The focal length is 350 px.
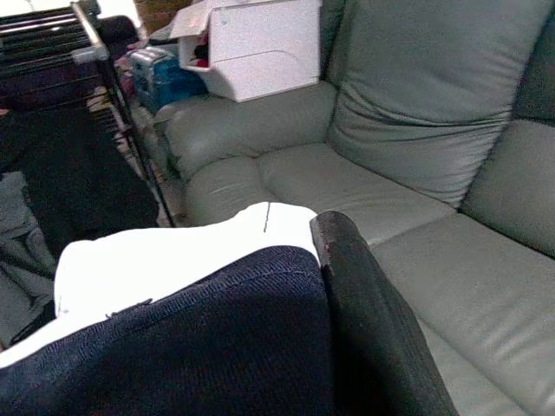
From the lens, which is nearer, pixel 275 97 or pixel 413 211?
pixel 413 211

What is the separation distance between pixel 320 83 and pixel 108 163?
2.360 ft

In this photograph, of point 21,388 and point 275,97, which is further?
point 275,97

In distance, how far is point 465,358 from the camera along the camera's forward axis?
0.499 m

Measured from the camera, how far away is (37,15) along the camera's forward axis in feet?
3.194

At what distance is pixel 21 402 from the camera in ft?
0.262

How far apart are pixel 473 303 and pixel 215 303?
2.017 feet

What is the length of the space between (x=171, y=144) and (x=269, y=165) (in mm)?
296

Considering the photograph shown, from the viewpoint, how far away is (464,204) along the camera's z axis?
0.794m

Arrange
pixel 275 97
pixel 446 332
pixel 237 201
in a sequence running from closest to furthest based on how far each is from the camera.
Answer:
1. pixel 446 332
2. pixel 237 201
3. pixel 275 97

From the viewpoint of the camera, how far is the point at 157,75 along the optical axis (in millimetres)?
1246

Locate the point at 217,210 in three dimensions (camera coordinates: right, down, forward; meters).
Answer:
(-0.151, 0.014, 0.852)

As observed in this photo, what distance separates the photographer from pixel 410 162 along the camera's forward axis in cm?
86.7

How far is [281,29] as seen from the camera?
1.044 m

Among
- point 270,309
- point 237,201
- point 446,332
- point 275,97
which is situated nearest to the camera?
point 270,309

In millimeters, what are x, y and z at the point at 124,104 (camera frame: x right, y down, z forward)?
(-508, -328, 1133)

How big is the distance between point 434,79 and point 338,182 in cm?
32.9

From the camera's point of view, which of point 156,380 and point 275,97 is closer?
point 156,380

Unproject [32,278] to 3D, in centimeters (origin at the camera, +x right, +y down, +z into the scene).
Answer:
(-47.2, 14.2, 65.9)

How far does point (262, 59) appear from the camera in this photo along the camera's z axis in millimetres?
1056

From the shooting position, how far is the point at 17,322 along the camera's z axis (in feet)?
2.075

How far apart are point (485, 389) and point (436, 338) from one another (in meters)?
0.087

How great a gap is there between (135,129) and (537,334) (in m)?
1.208
